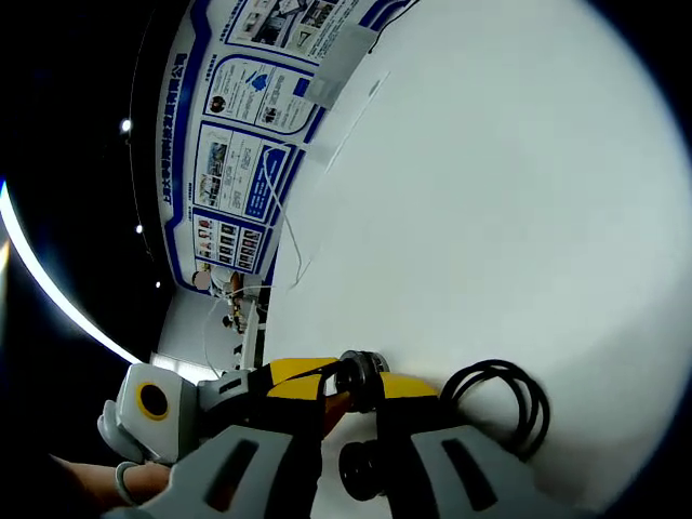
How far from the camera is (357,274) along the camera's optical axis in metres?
0.205

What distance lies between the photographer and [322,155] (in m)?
0.419

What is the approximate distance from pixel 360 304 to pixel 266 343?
541mm

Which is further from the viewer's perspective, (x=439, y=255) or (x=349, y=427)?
(x=349, y=427)

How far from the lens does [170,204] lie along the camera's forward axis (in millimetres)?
2376

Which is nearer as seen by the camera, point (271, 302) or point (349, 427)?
point (349, 427)

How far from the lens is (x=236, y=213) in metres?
2.629

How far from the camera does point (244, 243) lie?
3.094m

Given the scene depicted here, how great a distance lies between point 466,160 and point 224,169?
2.683m

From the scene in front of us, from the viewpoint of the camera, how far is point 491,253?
0.289ft

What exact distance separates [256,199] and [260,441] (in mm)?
2807

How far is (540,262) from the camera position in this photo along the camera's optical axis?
2.56 inches

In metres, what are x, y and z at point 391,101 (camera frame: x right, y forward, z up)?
(0.054, 0.237, 0.217)

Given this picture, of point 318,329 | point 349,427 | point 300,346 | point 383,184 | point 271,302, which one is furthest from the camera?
point 271,302

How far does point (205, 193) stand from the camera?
232.1cm

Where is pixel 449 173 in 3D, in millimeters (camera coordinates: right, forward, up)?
(61, 123, 58)

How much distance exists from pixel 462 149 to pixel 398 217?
0.231 ft
